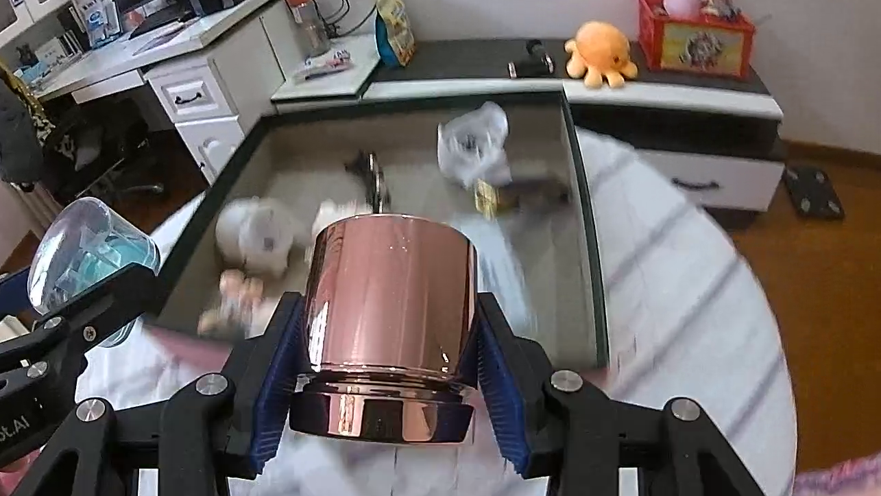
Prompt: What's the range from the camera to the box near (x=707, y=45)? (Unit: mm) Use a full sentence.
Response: The distance from the camera to the box near (x=707, y=45) is 819 millimeters.

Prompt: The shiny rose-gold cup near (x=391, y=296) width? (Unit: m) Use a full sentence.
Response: A grasp on the shiny rose-gold cup near (x=391, y=296) requires a jaw opening of about 0.040 meters.

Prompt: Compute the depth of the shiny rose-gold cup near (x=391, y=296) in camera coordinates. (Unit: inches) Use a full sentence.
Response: The depth of the shiny rose-gold cup near (x=391, y=296) is 3.7 inches.

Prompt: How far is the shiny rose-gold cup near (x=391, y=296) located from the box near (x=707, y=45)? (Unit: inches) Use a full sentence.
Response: The 3D distance between the shiny rose-gold cup near (x=391, y=296) and the box near (x=707, y=45) comes to 47.0 inches.

